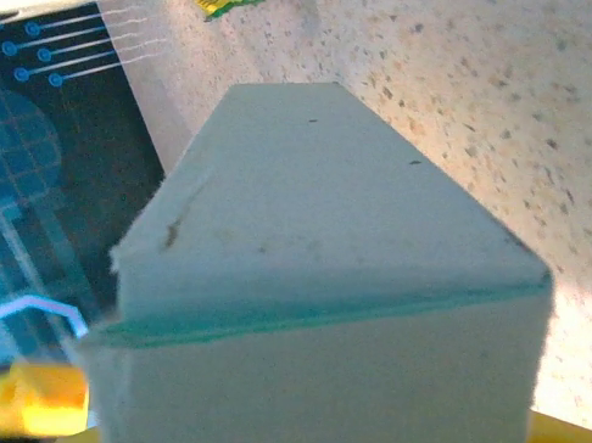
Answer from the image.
Depth order question: does point (63, 334) come after point (564, 39) going away from the camera?
(A) Yes (B) No

(A)

Compare point (537, 110) with point (348, 214): which one is closer to the camera?
(A) point (537, 110) (B) point (348, 214)

(B)

between point (289, 67) and point (102, 222) which is further from camera
(A) point (102, 222) (B) point (289, 67)

(A)

